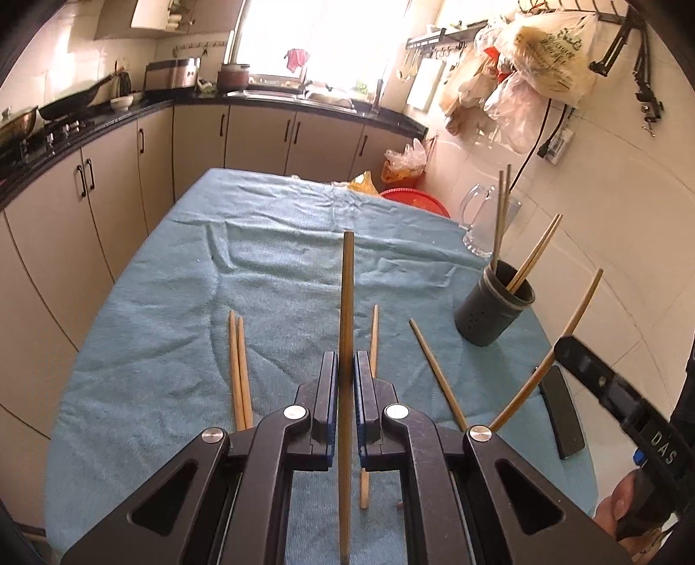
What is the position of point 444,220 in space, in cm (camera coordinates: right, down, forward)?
(24.3, -15.6, 63.0)

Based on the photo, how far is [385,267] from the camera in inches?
16.18

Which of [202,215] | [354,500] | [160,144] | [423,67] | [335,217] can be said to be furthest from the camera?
[423,67]

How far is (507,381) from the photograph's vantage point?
0.309m

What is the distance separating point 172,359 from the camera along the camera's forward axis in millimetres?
211

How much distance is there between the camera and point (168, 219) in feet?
1.153

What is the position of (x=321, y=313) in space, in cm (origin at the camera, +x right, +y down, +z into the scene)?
(-3.0, 3.6, 31.1)

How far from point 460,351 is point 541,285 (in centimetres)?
42.6

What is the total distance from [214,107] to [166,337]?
1.425 m

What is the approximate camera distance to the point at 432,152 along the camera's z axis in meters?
1.199

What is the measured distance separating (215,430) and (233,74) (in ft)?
6.236

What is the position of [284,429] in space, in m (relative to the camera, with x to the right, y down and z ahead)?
(-0.018, 0.043, 0.069)

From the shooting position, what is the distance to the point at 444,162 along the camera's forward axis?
1.087m

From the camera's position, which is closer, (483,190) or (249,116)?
(483,190)

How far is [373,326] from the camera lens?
1.035 ft

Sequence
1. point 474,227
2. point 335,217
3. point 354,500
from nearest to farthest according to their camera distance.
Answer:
point 354,500 < point 335,217 < point 474,227

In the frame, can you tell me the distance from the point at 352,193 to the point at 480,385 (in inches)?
18.25

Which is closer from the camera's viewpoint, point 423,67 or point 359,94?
point 423,67

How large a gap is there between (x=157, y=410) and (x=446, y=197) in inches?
46.28

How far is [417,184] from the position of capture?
1.333 meters

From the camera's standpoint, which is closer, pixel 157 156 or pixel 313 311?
pixel 313 311

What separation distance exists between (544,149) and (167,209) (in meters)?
1.884

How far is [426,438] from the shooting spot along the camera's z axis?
0.212 ft
